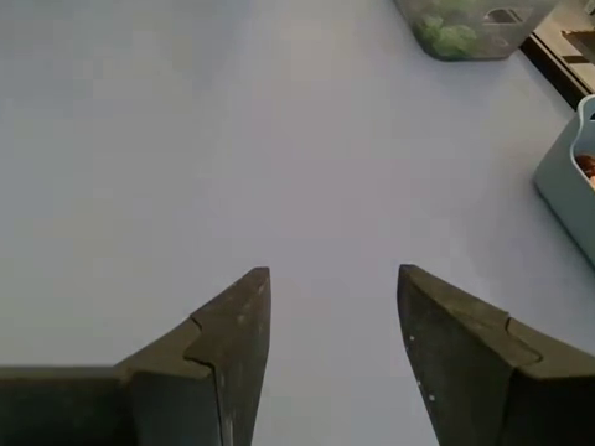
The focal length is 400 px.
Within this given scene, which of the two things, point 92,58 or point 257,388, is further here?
point 92,58

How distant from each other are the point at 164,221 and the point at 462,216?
0.796 ft

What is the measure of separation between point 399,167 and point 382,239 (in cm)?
8.2

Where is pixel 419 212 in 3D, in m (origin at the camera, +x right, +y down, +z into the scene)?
(0.101, -0.009, 0.336)

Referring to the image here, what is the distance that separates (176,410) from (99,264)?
243mm

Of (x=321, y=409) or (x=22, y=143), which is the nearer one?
(x=321, y=409)

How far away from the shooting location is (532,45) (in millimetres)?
499

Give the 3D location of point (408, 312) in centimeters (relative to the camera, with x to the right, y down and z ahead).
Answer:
(2.7, 2.2, 9.8)

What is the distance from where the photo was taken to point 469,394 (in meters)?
0.070

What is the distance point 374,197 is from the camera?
0.336 m

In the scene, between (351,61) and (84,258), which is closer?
(84,258)

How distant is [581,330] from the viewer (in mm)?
303

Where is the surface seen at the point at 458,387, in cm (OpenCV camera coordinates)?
(3.0, 3.0, 7.4)

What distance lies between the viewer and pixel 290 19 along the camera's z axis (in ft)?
1.521

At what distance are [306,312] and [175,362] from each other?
0.702 feet

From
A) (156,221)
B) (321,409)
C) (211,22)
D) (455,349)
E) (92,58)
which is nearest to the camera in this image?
(455,349)

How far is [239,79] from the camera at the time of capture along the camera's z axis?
38.7 centimetres

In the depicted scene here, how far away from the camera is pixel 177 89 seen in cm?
36.4

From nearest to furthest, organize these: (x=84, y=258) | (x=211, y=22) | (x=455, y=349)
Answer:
1. (x=455, y=349)
2. (x=84, y=258)
3. (x=211, y=22)

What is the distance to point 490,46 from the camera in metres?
0.464

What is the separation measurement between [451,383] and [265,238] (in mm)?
225

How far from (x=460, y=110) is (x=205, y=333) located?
423 mm

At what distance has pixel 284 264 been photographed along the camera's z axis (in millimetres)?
286
